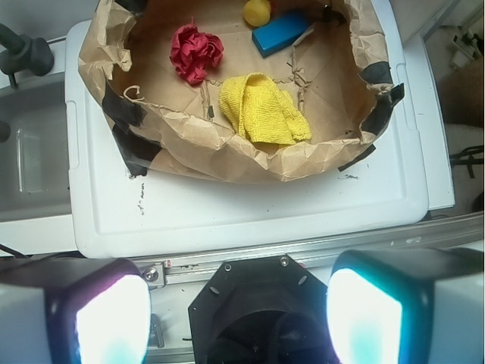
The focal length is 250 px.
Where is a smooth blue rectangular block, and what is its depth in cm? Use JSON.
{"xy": [282, 32], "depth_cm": 27.6}
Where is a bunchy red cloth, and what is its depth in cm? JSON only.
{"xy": [195, 51], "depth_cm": 24.7}
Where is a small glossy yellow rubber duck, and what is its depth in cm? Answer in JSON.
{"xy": [257, 11], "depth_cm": 26.5}
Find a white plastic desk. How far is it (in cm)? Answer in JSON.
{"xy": [250, 204], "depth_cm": 28.3}
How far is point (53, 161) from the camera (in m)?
0.308
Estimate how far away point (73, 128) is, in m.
0.295
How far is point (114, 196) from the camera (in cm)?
28.9
